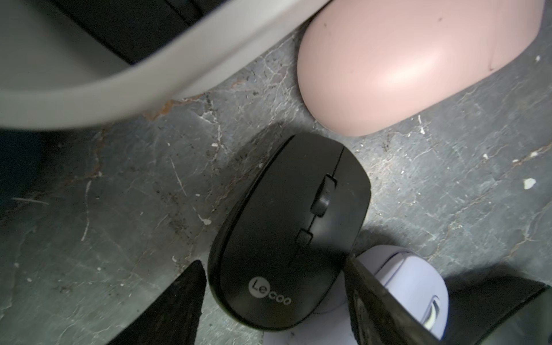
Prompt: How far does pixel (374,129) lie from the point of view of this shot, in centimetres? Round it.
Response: 9 centimetres.

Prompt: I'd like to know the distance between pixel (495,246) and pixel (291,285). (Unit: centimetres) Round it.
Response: 14 centimetres.

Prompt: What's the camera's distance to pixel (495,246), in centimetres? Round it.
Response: 13 centimetres.

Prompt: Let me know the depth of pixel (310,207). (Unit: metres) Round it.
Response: 0.08 metres.

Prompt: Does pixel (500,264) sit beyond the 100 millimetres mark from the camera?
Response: Yes.

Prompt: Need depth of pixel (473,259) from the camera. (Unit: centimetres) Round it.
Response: 13 centimetres.

